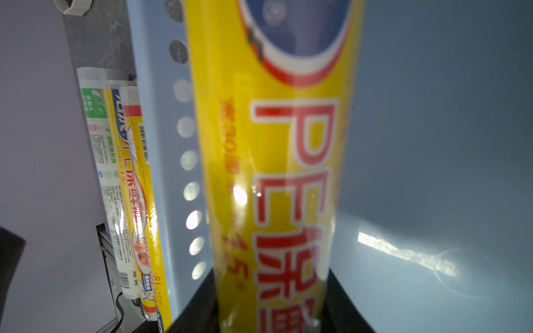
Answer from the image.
**What lateral correction lines the TCP up with the plastic wrap roll at pixel column 143, row 227?
A: 138 millimetres to the left
B: 138 millimetres to the right**
A

**What forward advance puts the fingertips level with the plastic wrap roll at pixel column 143, row 227?
A: 48 millimetres
B: 88 millimetres**
B

